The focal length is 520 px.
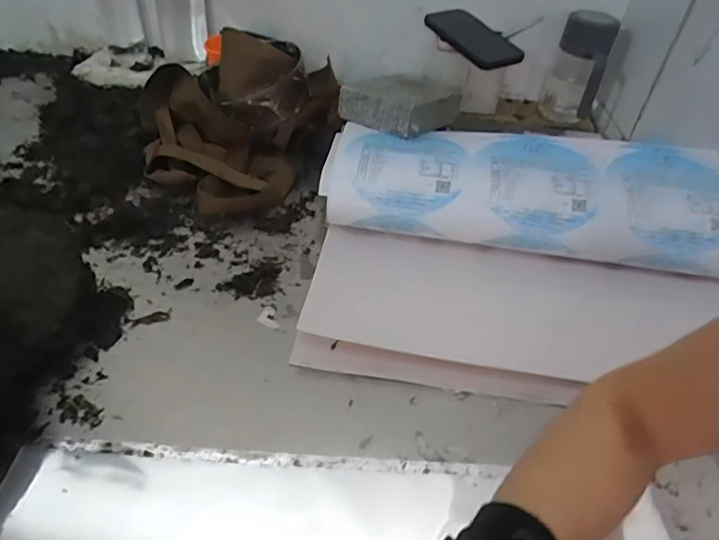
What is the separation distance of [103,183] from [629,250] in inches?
26.33

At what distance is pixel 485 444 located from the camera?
0.461 meters

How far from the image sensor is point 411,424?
1.518 ft

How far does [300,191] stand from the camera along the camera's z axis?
0.724 metres

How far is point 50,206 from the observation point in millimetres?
633

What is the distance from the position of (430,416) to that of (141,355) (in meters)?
0.277

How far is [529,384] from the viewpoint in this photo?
49.0cm

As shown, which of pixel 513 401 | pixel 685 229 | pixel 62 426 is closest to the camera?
pixel 62 426

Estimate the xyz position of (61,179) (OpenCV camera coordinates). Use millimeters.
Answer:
(-388, -117, 680)

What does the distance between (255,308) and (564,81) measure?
2.046 ft

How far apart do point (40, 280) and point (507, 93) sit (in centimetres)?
78.6

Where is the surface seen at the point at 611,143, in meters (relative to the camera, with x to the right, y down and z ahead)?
(0.330, -0.165, 0.684)

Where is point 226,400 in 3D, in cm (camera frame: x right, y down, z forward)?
(-12.1, 11.7, 47.3)

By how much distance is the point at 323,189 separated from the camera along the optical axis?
2.117 ft

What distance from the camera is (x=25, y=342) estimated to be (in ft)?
1.433

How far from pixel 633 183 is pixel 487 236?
0.196m

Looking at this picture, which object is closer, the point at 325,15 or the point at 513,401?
the point at 513,401

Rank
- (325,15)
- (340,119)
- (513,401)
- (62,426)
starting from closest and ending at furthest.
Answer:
(62,426)
(513,401)
(340,119)
(325,15)

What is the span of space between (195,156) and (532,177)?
17.18 inches

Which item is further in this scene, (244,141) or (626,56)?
(626,56)

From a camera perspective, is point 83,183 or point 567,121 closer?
point 83,183

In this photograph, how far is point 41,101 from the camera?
814 millimetres

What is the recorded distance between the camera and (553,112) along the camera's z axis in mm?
889
